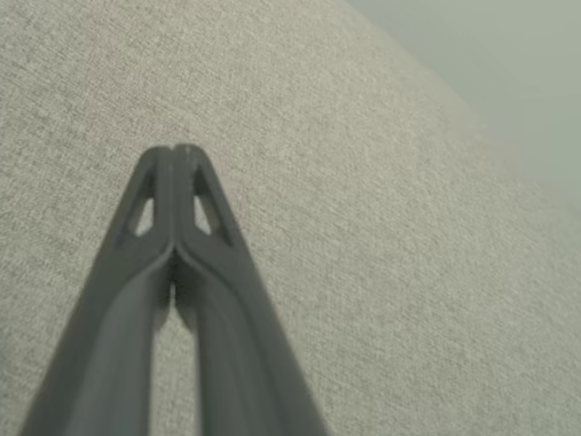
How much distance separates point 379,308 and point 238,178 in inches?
3.13

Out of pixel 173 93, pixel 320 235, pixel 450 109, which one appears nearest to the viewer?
pixel 173 93

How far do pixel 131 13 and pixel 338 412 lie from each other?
174mm

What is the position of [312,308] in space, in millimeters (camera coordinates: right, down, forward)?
(8, 32, 222)

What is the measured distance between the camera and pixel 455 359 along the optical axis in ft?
0.89

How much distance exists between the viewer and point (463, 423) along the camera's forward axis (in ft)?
0.84

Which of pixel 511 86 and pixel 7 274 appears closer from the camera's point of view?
pixel 7 274

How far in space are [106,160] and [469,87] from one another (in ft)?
2.69

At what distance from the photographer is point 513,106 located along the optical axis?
938 mm

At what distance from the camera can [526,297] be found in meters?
0.35

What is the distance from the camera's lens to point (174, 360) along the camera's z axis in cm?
17.2

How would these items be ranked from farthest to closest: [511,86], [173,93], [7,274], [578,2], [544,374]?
[511,86], [578,2], [544,374], [173,93], [7,274]

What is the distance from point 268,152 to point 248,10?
0.322 feet

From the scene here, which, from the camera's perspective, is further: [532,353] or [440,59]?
[440,59]

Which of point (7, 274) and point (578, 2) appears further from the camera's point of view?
point (578, 2)

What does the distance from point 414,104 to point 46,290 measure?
29.8 cm

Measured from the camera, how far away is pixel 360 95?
33.5 centimetres

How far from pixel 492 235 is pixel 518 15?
575mm

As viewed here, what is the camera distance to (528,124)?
38.00 inches

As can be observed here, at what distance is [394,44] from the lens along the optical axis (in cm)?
45.6

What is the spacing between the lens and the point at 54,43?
18.6 cm

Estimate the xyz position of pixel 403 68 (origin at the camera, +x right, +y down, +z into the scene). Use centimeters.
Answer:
(8.4, -11.2, 43.0)

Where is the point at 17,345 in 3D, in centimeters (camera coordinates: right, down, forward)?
(-7.0, 3.4, 14.1)
